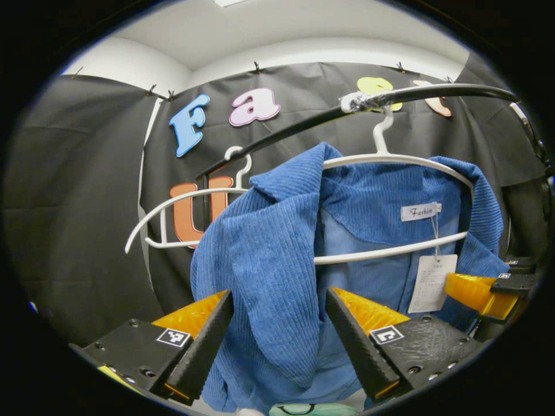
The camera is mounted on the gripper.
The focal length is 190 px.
What's the depth of the blue jacket at pixel (269, 271) in this frame?
[a] 10.9 centimetres
[b] 7.4 centimetres
a
What is the Euclidean distance between the blue jacket at pixel (269, 271) and the surface at (366, 316)?
[a] 18.1 centimetres
[b] 4.3 centimetres
[c] 6.9 centimetres
[d] 11.2 centimetres
c
I'd like the distance from the camera to the surface at (145, 234).
[a] 114.3 centimetres
[b] 42.3 centimetres
[c] 25.7 centimetres
[d] 69.5 centimetres
d
Work out how far the surface at (423, 134) is from the camera's viewpoint.
[a] 22.4 centimetres
[b] 46.6 centimetres
b
what is the distance from camera to the surface at (421, 218) minus the distance to the surface at (253, 312)
[a] 4.1 centimetres
[b] 1.5 centimetres
[c] 2.5 centimetres
[d] 0.9 centimetres
a
